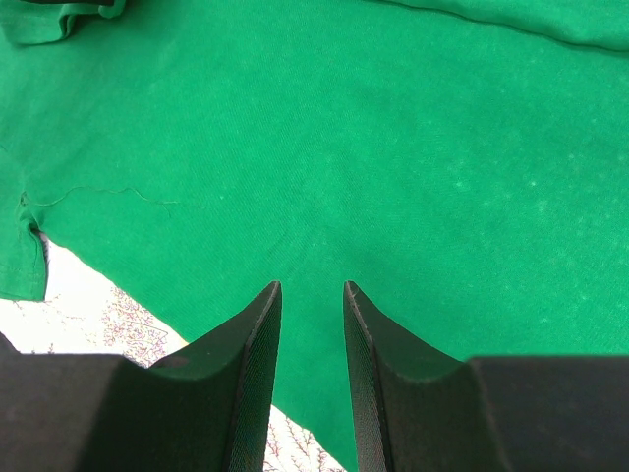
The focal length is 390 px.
> At what distance from the camera does the spot at pixel [514, 131] appear, in millimeters? Just the number.
202
> Compare the depth of the spot at pixel [413, 325] and the spot at pixel [13, 278]. Which is farther?
spot at pixel [13, 278]
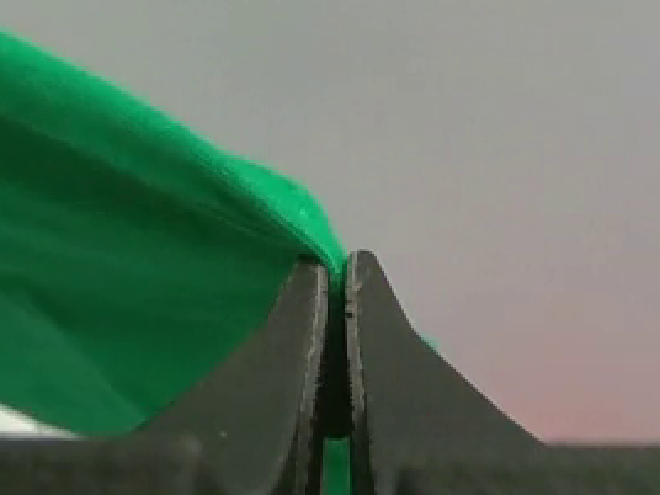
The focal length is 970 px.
> At what distance from the camera does the spot at pixel [20, 87] appear, in millimeters? Just the number.
154
> Compare the depth of the spot at pixel [30, 264] and the spot at pixel [567, 136]. Which is farther?
spot at pixel [567, 136]
